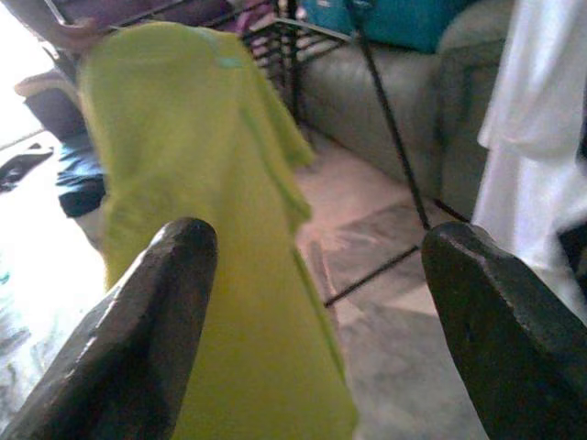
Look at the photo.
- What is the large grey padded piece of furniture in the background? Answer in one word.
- Sofa
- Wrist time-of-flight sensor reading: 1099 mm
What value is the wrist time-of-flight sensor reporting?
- The wrist time-of-flight sensor is reporting 1099 mm.
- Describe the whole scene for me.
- A yellow-green cloth hangs in front of the gripper's two dark fingers, and a white cloth hangs on the right. Thin black poles stand between them over a greyish floor. Grey padded furniture with something teal on it is in the background.
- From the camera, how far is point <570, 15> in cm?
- about 38.0 cm
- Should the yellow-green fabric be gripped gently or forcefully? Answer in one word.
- Gently
